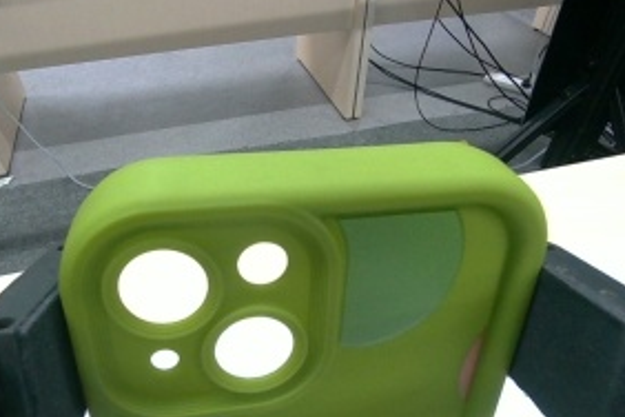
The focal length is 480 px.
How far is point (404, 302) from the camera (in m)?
0.076
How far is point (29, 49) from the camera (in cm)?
132.1
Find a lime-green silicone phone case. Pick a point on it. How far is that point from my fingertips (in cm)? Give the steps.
Where the fingertips would meet: at (301, 256), depth ≈ 11.4 cm
Lime-green silicone phone case: at (366, 393), depth ≈ 8.3 cm
Forward = object depth - fingertip depth = 8.3 - 11.4 = -3.1 cm
Right of the fingertips ≈ 0.9 cm
Down from the fingertips ≈ 2.2 cm
Straight-line distance = √(forward² + right² + down²) = √((-3.1)² + 0.9² + 2.2²) = 3.9 cm
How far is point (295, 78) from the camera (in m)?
1.967
